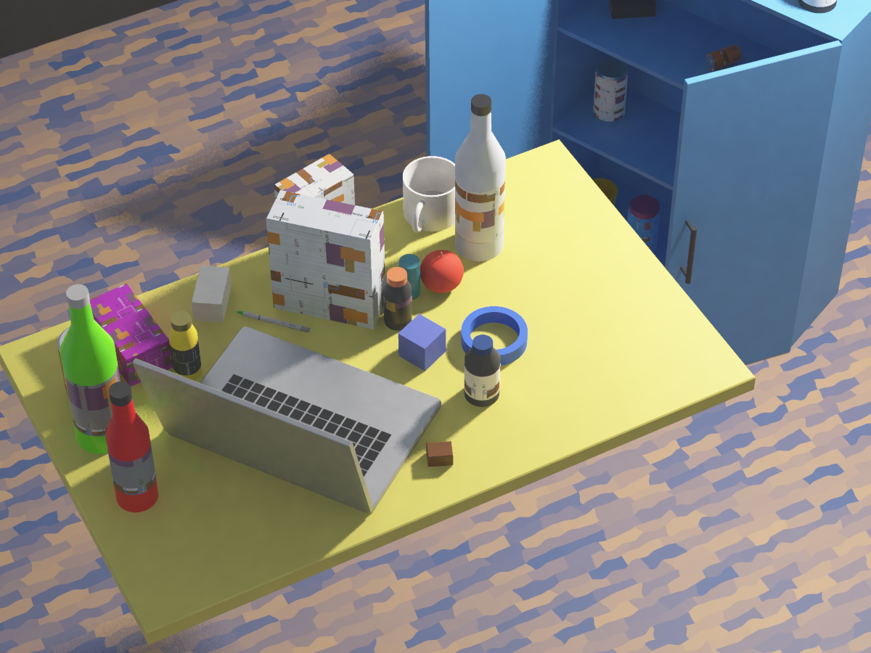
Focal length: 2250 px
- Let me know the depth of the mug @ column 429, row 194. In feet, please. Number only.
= 11.8
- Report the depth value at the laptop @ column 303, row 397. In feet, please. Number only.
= 10.8
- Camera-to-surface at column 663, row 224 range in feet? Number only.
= 15.9
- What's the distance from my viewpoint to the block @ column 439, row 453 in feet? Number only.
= 10.6
